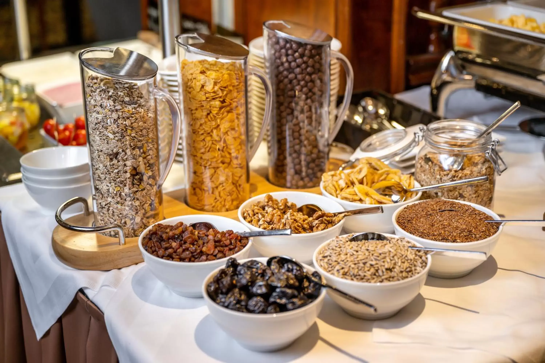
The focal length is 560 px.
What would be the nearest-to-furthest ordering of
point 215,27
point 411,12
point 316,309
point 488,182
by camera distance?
point 316,309, point 488,182, point 411,12, point 215,27

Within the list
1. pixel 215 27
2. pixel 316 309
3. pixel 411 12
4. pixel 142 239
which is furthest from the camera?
pixel 215 27

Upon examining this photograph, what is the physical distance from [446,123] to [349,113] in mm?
461

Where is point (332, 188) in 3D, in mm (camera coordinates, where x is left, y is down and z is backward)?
(-111, 12, -1028)

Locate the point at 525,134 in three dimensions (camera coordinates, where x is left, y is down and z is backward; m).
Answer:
(-0.70, -0.13, -1.54)

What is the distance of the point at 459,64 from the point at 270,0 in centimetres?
126

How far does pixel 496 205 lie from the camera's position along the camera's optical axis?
45.9 inches

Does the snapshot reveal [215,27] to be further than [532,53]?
Yes

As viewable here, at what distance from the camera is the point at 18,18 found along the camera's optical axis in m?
2.45

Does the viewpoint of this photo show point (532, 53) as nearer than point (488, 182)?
No

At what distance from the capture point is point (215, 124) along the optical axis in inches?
40.6

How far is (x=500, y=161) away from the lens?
115 cm

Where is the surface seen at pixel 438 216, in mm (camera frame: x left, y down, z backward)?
(-272, 57, -914)

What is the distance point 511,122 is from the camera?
5.47 ft

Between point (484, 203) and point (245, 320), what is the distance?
586mm

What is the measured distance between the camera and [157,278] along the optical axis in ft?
2.76

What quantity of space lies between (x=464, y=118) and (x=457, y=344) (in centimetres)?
109

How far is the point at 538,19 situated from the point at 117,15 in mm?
2659

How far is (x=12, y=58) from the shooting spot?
2996mm

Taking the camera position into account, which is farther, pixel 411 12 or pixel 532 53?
pixel 411 12

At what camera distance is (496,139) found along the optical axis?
1.07 m

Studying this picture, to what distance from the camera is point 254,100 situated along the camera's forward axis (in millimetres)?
1379

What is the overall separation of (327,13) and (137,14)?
67.1 inches
